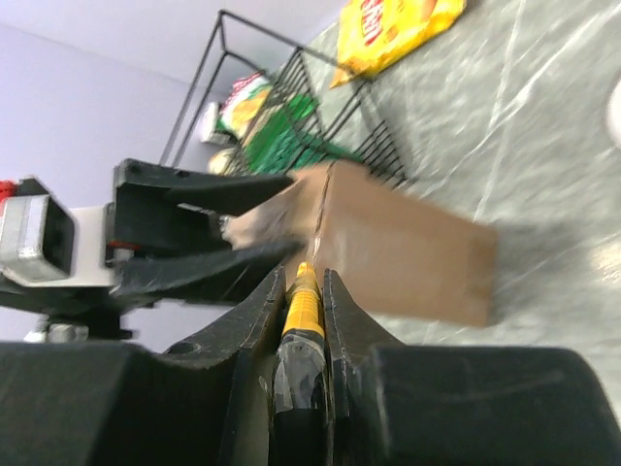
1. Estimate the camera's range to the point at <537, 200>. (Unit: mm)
356
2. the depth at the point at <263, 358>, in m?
0.082
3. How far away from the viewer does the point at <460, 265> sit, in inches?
13.4
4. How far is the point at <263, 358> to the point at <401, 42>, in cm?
52.4
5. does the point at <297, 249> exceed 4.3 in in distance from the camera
Yes.
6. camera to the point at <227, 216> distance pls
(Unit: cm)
34.8
